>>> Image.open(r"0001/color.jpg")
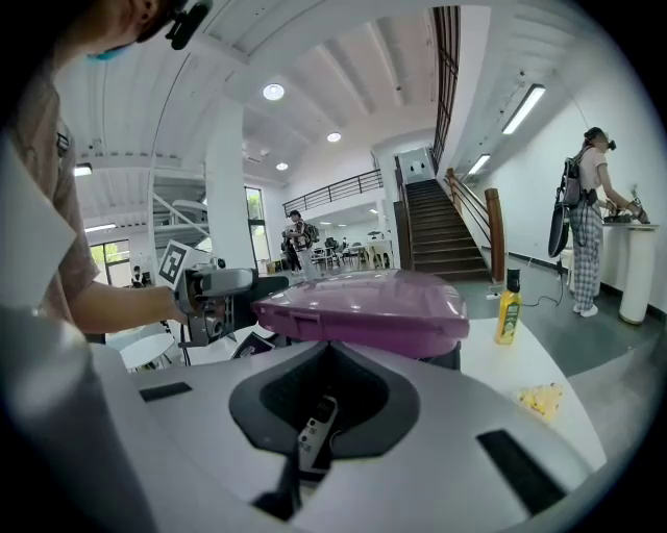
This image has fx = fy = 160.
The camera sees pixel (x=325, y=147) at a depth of 6.45 metres.
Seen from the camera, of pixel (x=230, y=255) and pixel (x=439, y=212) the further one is pixel (x=439, y=212).
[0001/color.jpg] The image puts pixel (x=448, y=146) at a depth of 2.45 metres.
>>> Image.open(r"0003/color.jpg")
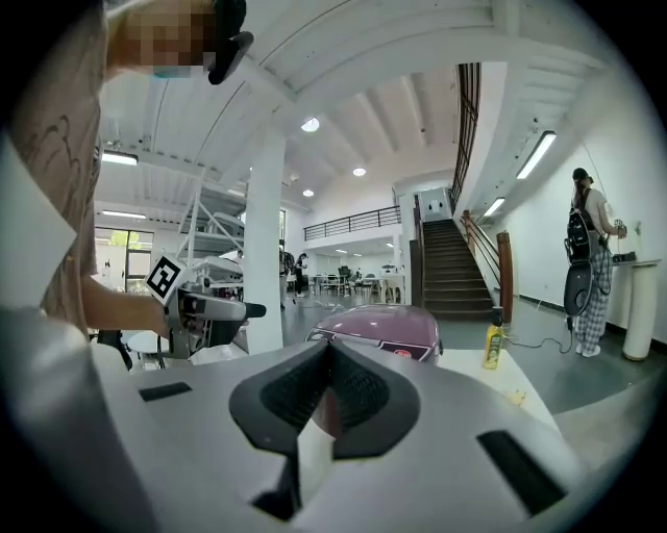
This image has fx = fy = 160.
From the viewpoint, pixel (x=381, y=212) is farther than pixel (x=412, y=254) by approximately 4.31 metres.
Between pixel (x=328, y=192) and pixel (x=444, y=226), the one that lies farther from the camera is pixel (x=328, y=192).
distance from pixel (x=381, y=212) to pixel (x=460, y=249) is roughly 3.94 metres
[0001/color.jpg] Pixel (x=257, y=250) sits 7.23 metres from the camera.
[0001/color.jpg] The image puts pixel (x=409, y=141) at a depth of 5.20 metres.
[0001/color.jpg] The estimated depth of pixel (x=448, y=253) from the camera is 2.41 metres.
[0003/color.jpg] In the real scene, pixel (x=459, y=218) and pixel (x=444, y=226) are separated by 0.69 metres, point to point.
